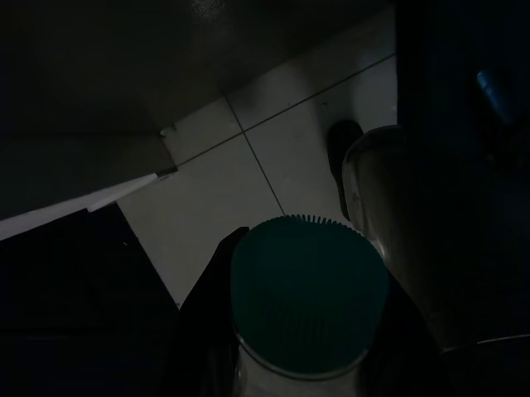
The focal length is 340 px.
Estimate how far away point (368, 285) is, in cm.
6.8
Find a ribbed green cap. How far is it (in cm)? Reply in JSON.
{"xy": [310, 279], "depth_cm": 6.8}
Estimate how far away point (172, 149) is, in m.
0.64
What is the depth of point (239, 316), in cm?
6.6
